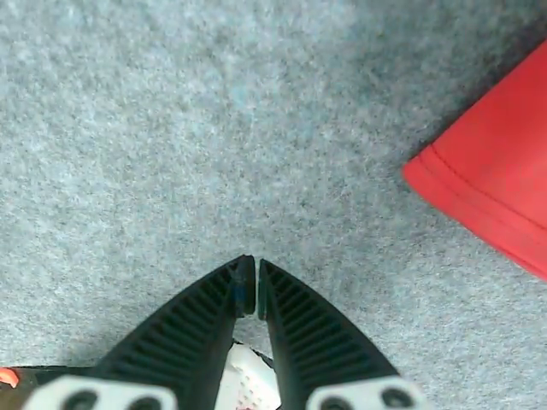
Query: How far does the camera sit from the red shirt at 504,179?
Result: approx. 14.7 cm
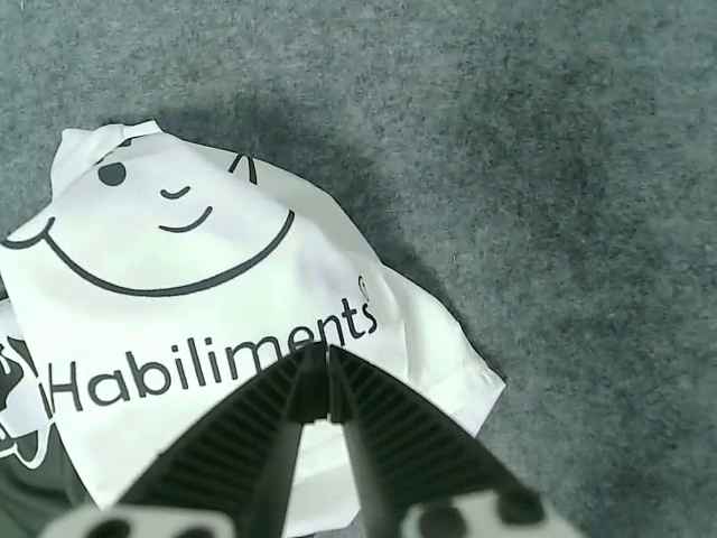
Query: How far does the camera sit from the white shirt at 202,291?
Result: approx. 18.4 cm
